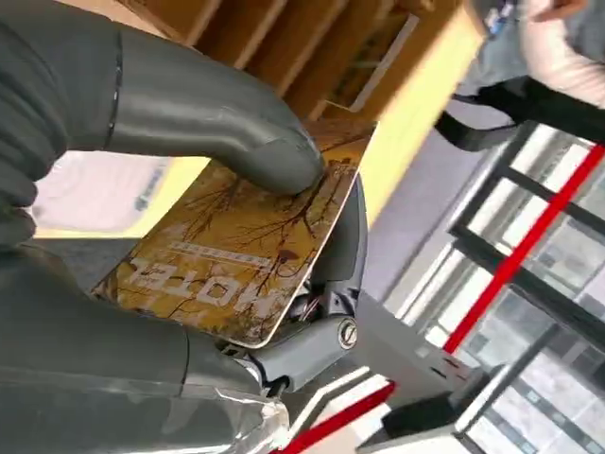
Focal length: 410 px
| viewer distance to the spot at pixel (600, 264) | 250cm |
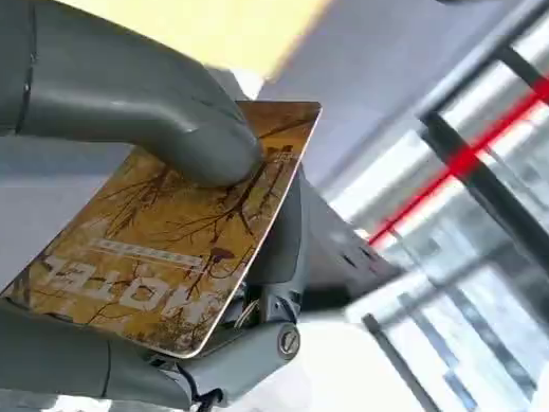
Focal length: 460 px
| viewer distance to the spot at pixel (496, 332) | 283cm |
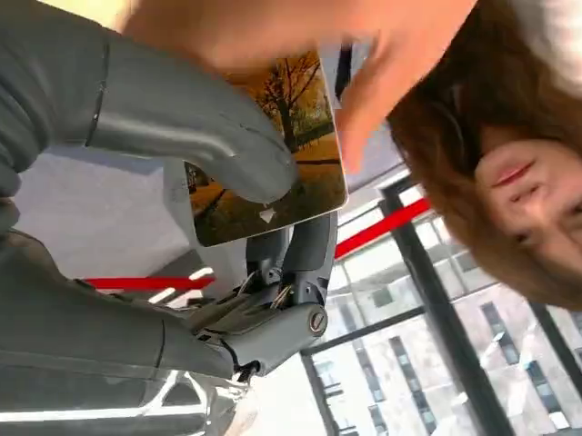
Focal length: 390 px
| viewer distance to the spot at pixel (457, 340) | 273cm |
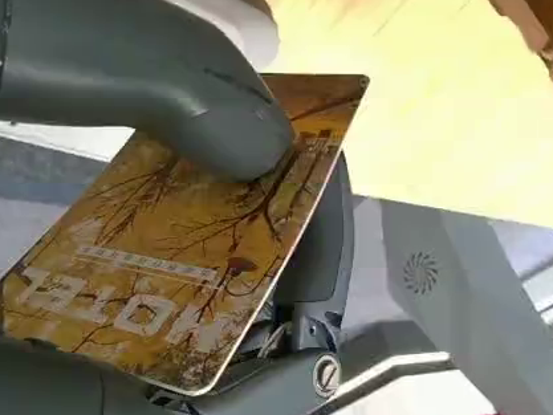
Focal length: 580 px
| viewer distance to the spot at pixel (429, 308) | 119cm |
